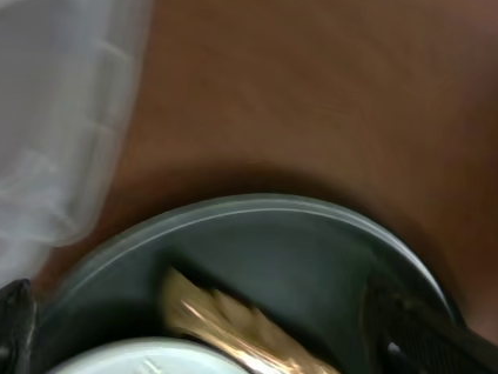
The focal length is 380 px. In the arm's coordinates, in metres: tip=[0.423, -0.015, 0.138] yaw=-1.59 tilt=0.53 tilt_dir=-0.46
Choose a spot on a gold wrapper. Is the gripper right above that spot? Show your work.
Gold wrapper: at (206, 315)
Going straight down, the gripper lands at: (141, 221)
Offset right in the picture ≈ 0.038 m
Offset up in the picture ≈ -0.056 m
Picture right, in the arm's axes = (cos(yaw), sin(yaw)) = (cos(-1.59), sin(-1.59)) = (-0.019, -1.000)
Picture up, in the arm's axes = (-sin(yaw), cos(yaw)) = (1.000, -0.019)
Move = offset right × picture right + offset up × picture up = 0.038 × (-0.019, -1.000) + (-0.056) × (1.000, -0.019) = (-0.057, -0.037) m
Target = tip + move = (0.423, -0.015) + (-0.057, -0.037) = (0.366, -0.052) m
Length of the move = √((-0.057)² + (-0.037)²) = 0.068 m
Lined up (within 0.02 m)? 0.068 ≥ 0.02, so no
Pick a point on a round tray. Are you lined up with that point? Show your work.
Round tray: at (287, 251)
Going straight down, the gripper lands at: (141, 221)
Offset right in the picture ≈ 0.099 m
Offset up in the picture ≈ -0.022 m
Picture right, in the arm's axes = (cos(yaw), sin(yaw)) = (cos(-1.59), sin(-1.59)) = (-0.019, -1.000)
Picture up, in the arm's axes = (-sin(yaw), cos(yaw)) = (1.000, -0.019)
Move = offset right × picture right + offset up × picture up = 0.099 × (-0.019, -1.000) + (-0.022) × (1.000, -0.019) = (-0.024, -0.099) m
Target = tip + move = (0.423, -0.015) + (-0.024, -0.099) = (0.399, -0.114) m
Length of the move = √((-0.024)² + (-0.099)²) = 0.102 m
Lined up (within 0.02 m)? 0.102 ≥ 0.02, so no
